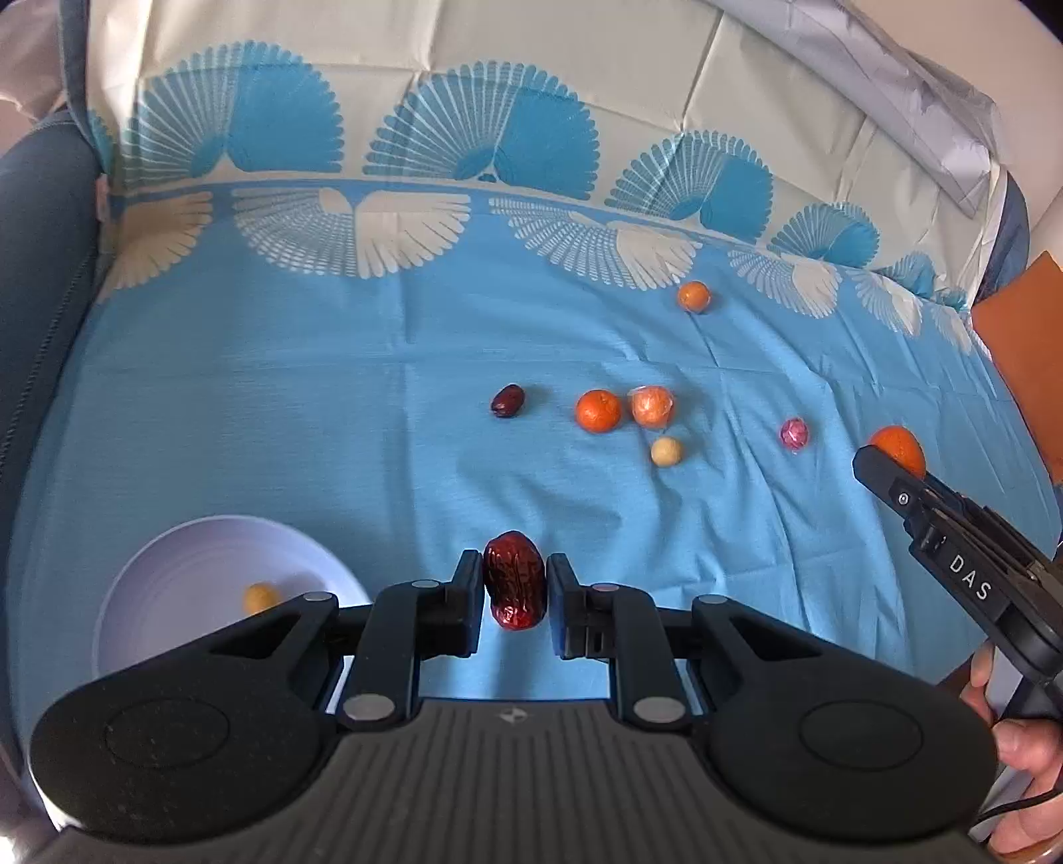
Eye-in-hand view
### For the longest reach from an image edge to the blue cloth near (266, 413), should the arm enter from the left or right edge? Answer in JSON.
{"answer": "right"}

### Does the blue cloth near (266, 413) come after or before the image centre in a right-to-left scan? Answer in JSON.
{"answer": "after"}

